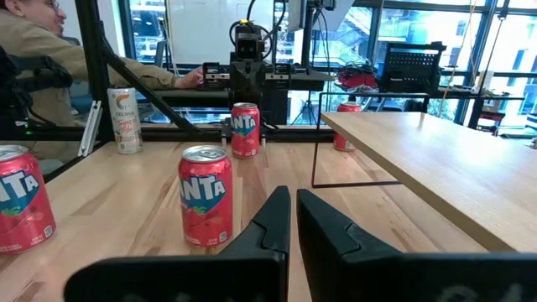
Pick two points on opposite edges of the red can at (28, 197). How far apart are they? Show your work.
Actual size ≈ 12.2 cm
Edges: (28, 150), (28, 249)
Apparent size = 249 - 150 = 99 px
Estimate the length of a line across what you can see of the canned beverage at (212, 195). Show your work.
Actual size ≈ 6.2 cm
Edges: (181, 197), (232, 195)
Apparent size = sqrt((232 - 181)^2 + (197 - 195)^2) = 51 px
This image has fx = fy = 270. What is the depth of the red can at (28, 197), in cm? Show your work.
Depth = focal length * actual size / apparent size = 270 * 12.2 / 99 = 33.3 cm
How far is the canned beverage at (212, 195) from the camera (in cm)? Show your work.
Depth = focal length * actual size / apparent size = 270 * 6.2 / 51 = 32.8 cm
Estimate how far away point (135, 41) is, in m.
3.119
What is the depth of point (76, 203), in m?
0.441
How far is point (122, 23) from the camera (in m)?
3.039
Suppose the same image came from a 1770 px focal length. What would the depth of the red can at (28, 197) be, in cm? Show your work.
Depth = focal length * actual size / apparent size = 1770 * 12.2 / 99 = 218.1 cm
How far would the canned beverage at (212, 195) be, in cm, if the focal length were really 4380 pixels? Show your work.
Depth = focal length * actual size / apparent size = 4380 * 6.2 / 51 = 532.5 cm
